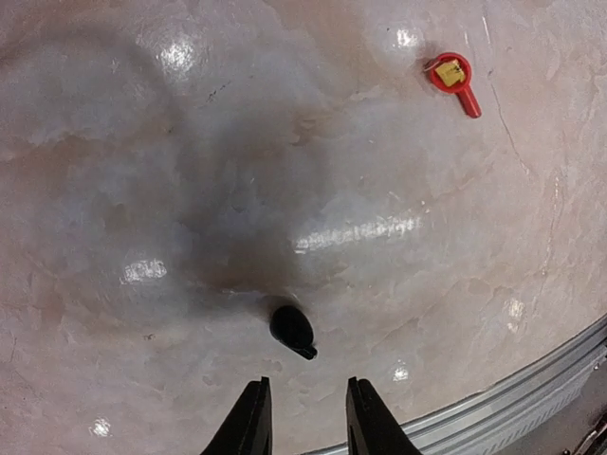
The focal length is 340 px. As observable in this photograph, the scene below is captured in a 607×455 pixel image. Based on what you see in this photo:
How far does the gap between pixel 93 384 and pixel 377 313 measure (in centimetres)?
13.7

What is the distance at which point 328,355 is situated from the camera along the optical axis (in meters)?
0.145

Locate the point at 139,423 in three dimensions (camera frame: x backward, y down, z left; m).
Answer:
(-0.135, 0.099, 0.083)

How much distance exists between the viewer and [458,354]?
0.559 feet

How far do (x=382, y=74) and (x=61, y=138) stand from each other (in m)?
0.114

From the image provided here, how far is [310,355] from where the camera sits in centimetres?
13.8

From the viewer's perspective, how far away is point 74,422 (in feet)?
0.417

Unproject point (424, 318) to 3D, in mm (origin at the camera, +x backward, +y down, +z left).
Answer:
(-152, 44, -58)

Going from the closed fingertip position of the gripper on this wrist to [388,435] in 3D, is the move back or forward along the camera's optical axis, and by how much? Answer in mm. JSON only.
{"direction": "back", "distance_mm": 32}

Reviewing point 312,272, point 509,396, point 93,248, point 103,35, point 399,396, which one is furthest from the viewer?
point 509,396

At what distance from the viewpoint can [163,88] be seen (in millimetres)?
94

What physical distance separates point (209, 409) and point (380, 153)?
0.139m

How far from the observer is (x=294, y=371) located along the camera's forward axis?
14.4 cm

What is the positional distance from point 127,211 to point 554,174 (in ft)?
0.666

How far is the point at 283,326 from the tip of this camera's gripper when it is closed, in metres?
0.038

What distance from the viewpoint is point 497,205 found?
141mm

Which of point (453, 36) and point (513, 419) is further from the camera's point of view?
point (513, 419)

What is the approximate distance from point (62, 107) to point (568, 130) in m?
0.234

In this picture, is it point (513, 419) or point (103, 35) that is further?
point (513, 419)

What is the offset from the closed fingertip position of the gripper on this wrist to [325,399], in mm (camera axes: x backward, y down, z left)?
(-61, 36, -9)

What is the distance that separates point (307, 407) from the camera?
0.154 m

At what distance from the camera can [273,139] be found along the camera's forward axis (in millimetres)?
108

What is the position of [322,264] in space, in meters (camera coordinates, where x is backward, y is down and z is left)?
(-0.128, 0.014, -0.007)

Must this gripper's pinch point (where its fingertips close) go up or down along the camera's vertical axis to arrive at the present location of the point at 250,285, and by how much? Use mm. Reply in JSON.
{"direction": "up", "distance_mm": 29}

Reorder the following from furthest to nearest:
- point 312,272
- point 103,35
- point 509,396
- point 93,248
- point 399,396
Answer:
point 509,396 > point 399,396 > point 312,272 > point 93,248 > point 103,35

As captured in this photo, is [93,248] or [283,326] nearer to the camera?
[93,248]

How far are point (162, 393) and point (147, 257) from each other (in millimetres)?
70
